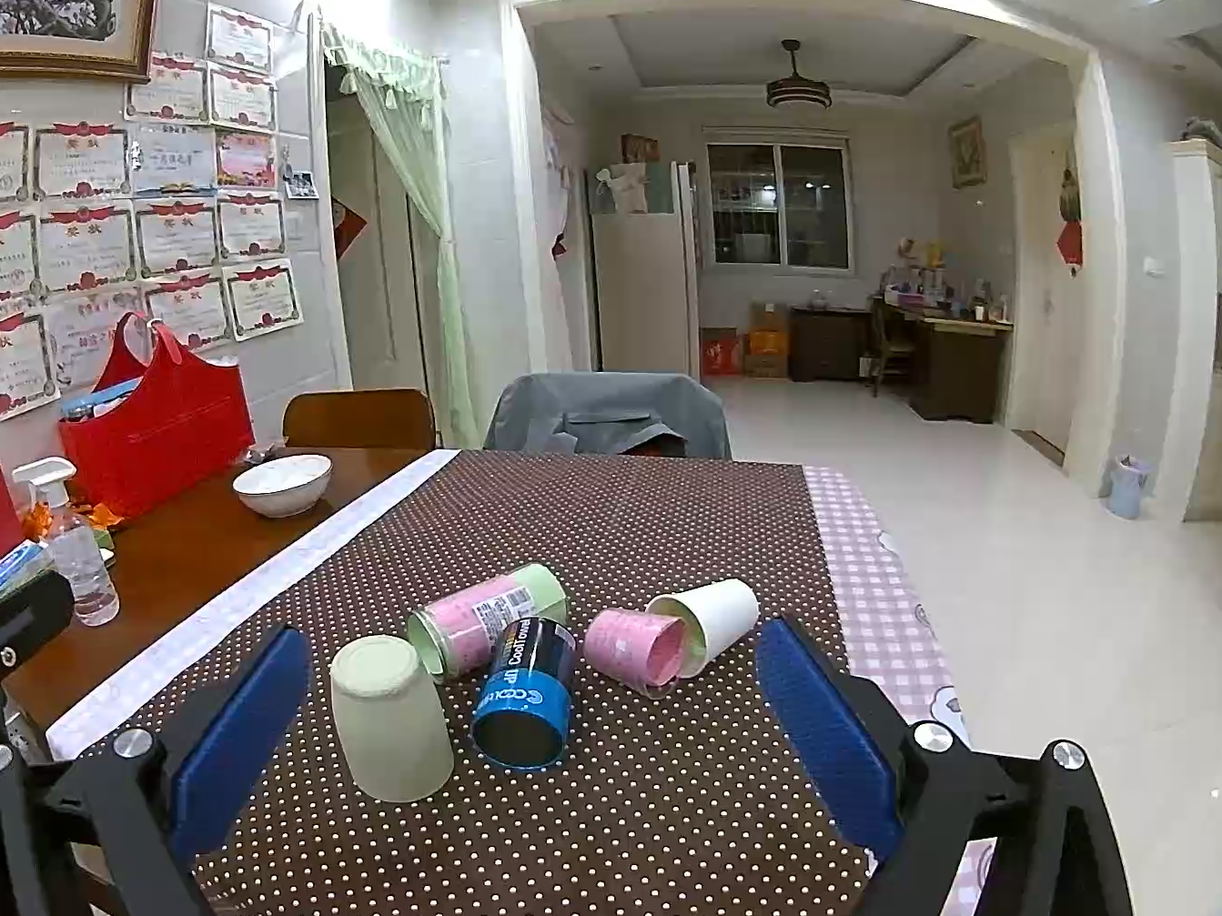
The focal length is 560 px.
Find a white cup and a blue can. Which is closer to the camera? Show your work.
White cup: at (386, 701), depth ≈ 31.2 cm
Blue can: at (522, 709), depth ≈ 34.4 cm
Comparison: 31.2 < 34.4
Answer: white cup
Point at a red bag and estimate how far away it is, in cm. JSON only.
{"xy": [184, 423], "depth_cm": 97.3}
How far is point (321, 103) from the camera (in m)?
1.520
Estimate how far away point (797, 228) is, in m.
4.390
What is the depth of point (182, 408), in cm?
96.3
